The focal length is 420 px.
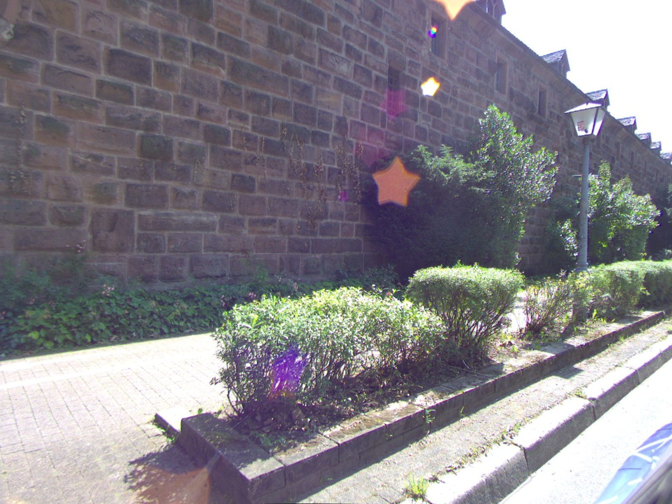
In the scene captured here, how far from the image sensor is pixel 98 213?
625 cm

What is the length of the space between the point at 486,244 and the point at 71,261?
9653mm

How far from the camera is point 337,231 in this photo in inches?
391

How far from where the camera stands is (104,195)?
6301mm

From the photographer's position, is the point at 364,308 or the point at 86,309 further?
the point at 364,308

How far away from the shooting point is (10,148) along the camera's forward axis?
5.48m

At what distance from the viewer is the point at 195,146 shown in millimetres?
7317

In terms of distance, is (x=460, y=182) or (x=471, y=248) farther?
(x=471, y=248)

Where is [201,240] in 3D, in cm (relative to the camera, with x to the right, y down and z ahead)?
(-247, -20, 754)

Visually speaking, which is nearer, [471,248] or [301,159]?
[301,159]

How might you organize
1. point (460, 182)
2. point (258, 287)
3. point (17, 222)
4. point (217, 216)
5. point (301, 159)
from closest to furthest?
point (17, 222) → point (258, 287) → point (217, 216) → point (301, 159) → point (460, 182)

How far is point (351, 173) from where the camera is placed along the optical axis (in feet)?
33.4

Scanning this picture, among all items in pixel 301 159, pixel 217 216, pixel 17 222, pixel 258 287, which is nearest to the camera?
pixel 17 222

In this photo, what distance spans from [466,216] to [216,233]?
6.44 meters

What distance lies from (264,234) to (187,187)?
188 cm

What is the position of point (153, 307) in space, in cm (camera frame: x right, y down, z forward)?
(-264, 78, 592)

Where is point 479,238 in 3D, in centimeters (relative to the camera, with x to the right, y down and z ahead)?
(373, -34, 1113)

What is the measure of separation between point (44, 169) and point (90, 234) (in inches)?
43.0

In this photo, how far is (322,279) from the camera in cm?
968

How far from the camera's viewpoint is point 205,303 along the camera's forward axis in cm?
630

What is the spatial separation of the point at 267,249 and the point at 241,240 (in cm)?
66

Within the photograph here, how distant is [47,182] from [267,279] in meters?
4.17

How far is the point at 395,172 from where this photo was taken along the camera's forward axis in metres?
10.1
